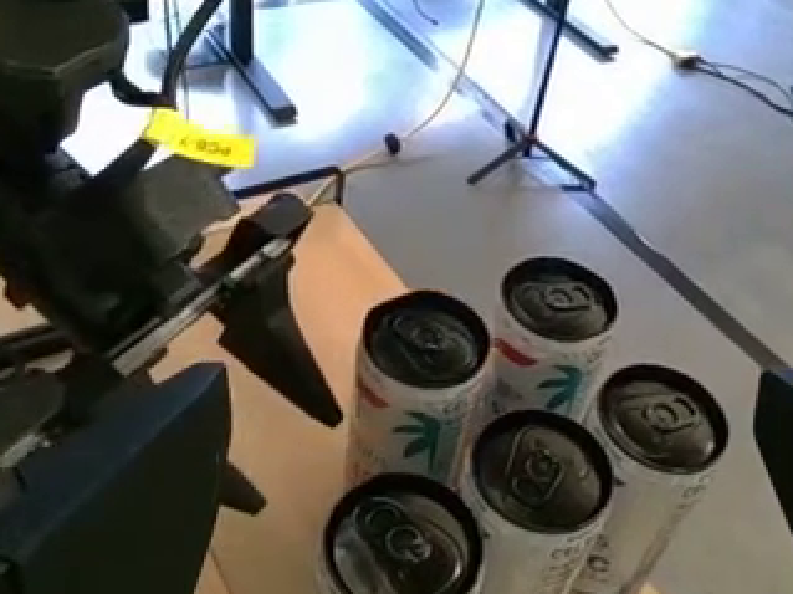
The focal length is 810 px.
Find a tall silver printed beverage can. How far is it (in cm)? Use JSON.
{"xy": [398, 580], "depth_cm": 25.9}
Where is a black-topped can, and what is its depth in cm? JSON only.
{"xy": [657, 421], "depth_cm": 32.3}
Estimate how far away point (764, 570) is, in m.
1.577
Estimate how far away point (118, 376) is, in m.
0.312
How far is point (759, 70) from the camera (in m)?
3.304
